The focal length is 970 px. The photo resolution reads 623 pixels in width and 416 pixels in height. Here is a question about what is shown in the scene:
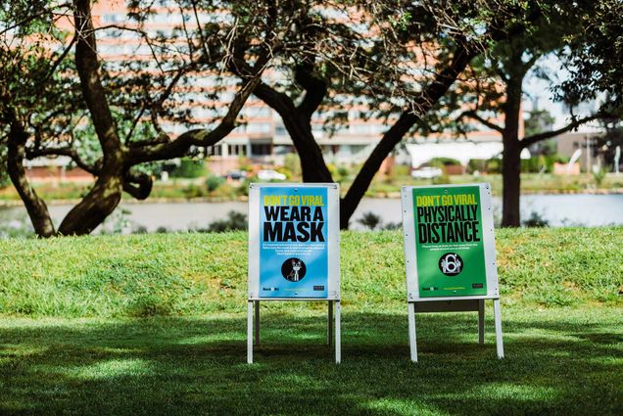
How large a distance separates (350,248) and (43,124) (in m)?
10.4

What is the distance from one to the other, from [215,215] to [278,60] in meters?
19.0

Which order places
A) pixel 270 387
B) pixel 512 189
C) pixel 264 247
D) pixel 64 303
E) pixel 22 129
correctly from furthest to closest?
pixel 512 189, pixel 22 129, pixel 64 303, pixel 264 247, pixel 270 387

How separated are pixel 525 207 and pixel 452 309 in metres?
31.6

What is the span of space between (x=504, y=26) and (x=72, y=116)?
37.8 feet

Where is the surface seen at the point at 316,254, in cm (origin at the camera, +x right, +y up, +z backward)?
(5, -42, -873)

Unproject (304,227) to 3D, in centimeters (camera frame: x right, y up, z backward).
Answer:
(-7, -18, -877)

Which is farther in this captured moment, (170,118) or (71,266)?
(170,118)

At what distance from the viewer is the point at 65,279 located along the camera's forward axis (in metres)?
14.6

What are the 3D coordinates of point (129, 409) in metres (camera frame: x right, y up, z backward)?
(-1.23, -1.37, -6.55)

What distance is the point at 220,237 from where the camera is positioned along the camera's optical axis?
53.1ft

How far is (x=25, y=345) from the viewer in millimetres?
10141

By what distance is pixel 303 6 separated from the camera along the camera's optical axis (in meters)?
18.2

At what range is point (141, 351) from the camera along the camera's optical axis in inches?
371

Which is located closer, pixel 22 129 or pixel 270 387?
pixel 270 387

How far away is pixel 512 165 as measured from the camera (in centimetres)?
2917

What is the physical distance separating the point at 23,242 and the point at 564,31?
1127 centimetres

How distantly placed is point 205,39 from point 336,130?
11.2m

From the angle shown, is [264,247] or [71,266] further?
[71,266]

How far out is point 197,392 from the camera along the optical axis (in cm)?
710

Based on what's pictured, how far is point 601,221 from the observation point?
31328mm

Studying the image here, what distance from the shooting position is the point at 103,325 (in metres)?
12.4

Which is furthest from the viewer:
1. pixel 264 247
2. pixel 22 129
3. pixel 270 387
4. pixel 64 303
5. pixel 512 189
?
pixel 512 189
